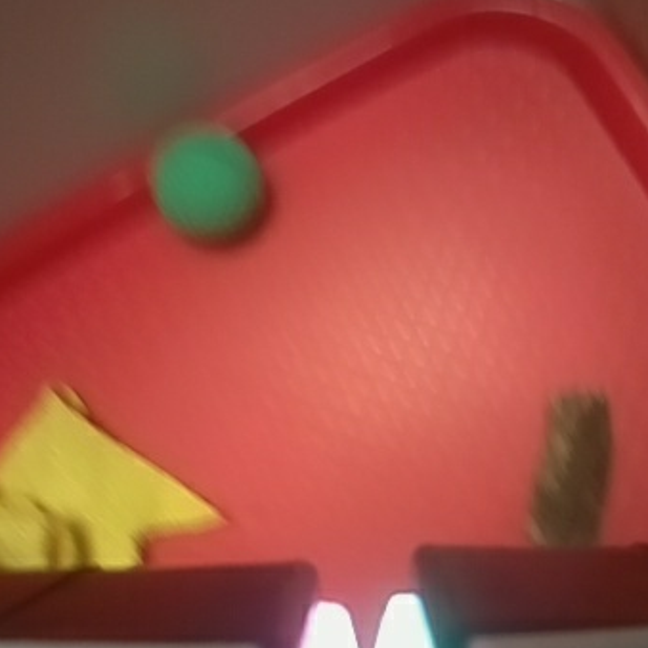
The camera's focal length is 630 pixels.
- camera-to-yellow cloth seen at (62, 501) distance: 9 inches.
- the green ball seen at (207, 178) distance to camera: 8 inches.
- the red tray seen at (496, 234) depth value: 9 inches.
